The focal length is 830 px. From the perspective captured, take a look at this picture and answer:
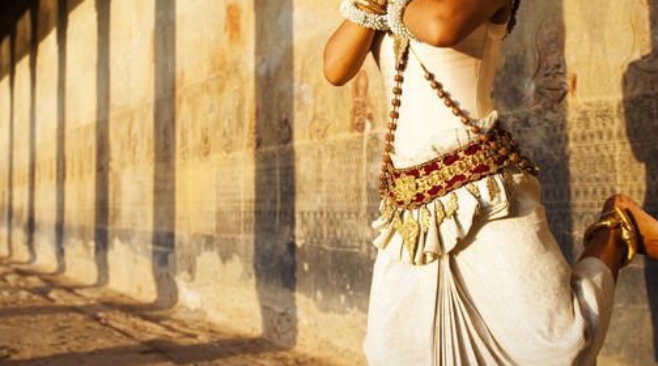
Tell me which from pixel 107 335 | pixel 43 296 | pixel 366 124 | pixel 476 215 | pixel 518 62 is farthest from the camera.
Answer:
pixel 43 296

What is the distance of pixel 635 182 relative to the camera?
3.19m

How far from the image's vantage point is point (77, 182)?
1252 cm

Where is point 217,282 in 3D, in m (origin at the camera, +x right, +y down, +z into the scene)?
(-0.97, 0.87, 7.31)

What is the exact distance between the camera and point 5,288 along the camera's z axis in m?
10.3

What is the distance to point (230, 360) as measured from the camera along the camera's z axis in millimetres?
5474

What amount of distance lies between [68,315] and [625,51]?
19.6ft

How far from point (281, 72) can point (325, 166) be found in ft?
3.32

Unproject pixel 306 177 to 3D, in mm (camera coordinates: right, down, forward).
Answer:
(-155, -45, 5765)

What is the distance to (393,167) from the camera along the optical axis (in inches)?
81.0

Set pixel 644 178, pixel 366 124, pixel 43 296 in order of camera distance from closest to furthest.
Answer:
pixel 644 178 → pixel 366 124 → pixel 43 296

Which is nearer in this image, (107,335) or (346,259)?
(346,259)

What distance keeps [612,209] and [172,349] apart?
4.32 metres

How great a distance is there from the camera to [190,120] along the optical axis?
26.2ft

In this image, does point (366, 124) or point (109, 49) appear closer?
point (366, 124)

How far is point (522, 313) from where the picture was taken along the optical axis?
182 cm

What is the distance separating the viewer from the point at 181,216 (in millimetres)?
8163

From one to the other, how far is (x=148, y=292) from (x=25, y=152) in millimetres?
8814

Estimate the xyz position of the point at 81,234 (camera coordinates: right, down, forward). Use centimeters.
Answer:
(-359, 74, 1214)

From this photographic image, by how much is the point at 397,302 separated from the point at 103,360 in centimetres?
384

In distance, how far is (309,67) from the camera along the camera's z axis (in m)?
5.77

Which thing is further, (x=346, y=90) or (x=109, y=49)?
(x=109, y=49)

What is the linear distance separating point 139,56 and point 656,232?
27.5 ft
